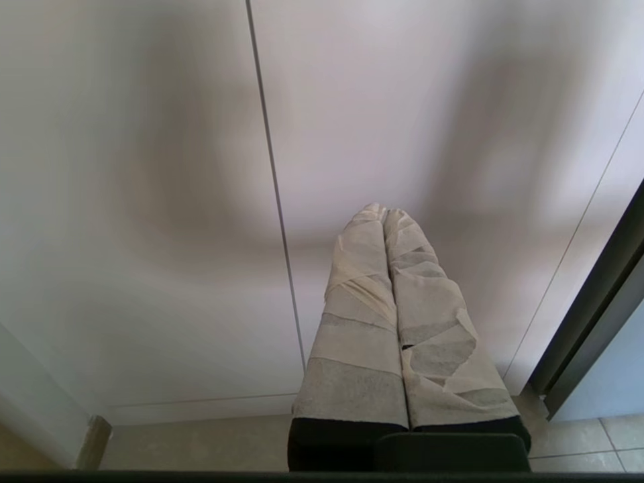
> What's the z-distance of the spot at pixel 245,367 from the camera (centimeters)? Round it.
91 cm
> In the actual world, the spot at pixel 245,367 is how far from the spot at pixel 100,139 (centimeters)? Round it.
55 cm
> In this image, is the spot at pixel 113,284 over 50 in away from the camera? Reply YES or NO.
NO
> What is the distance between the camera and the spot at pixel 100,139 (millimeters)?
517 mm
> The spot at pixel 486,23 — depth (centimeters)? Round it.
45 cm
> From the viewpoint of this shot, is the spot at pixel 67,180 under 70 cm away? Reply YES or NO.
YES
